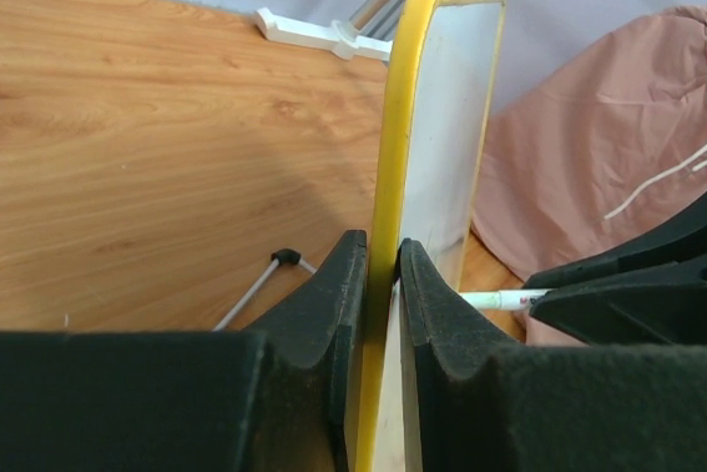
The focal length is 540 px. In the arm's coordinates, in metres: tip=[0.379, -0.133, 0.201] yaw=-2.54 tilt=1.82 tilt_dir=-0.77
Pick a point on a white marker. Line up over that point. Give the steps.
White marker: pixel (505, 299)
Spot straight below the gripper: (382, 245)
Error right in the image ≈ 0.104 m
Error up in the image ≈ 0.076 m, after correcting for the viewing angle (in raw pixels, the point is below the landing spot)
Image right, in the arm's axes = (cos(yaw), sin(yaw)) = (cos(-2.54), sin(-2.54)) = (-0.824, -0.566)
Image up, in the arm's axes = (-sin(yaw), cos(yaw)) = (0.566, -0.824)
Move = error right * image right + error up * image up = 0.104 * (-0.824, -0.566) + 0.076 * (0.566, -0.824) = (-0.043, -0.121) m
Target = tip + move = (0.379, -0.133) + (-0.043, -0.121) = (0.336, -0.254) m
Length of the move = sqrt((-0.043)^2 + (-0.121)^2) = 0.128 m
Lined up before moving (within 0.02 m)? 0.128 >= 0.02, so no
